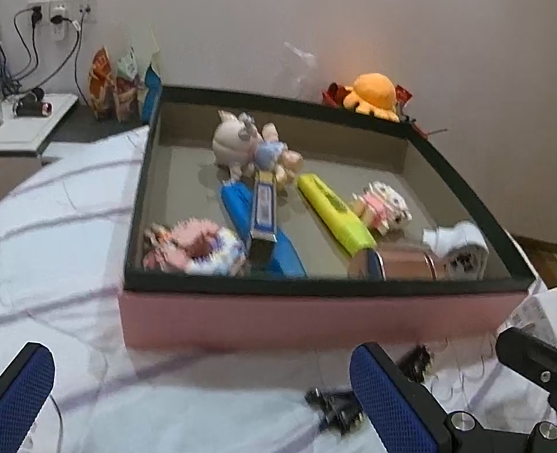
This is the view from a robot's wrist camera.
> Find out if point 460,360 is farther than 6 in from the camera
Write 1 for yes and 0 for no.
1
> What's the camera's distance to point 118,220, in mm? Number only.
236
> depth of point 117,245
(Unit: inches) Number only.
8.6
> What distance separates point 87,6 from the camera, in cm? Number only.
85.7
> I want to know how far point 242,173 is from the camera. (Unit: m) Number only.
0.298
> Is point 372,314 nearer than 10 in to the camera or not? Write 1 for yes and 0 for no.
1
